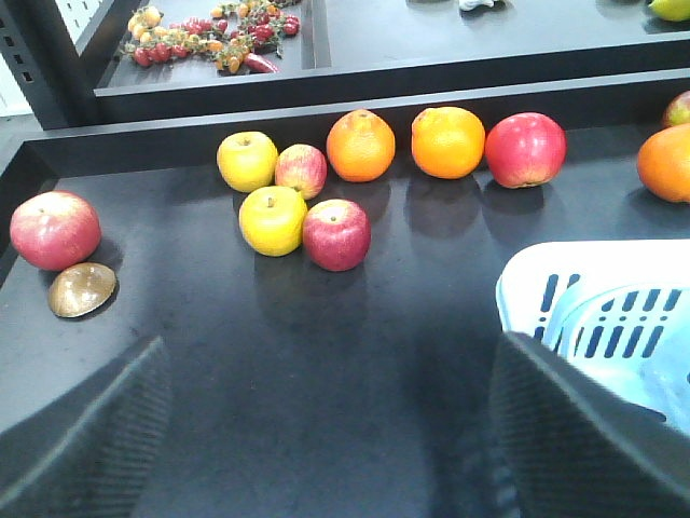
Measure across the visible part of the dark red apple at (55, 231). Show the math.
Physical size ≈ 8.8 cm
Edges: (39, 194), (71, 265)
Size in the image = sqrt((71 - 39)^2 + (265 - 194)^2) = 78 px
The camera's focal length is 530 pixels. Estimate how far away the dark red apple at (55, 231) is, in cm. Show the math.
Depth = focal length * physical size / size in the image = 530 * 8.8 / 78 = 59.8 cm
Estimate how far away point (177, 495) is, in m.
0.445
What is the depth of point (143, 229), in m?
0.691
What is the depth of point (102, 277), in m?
0.607
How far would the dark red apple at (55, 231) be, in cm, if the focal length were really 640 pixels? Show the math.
Depth = focal length * physical size / size in the image = 640 * 8.8 / 78 = 72.2 cm
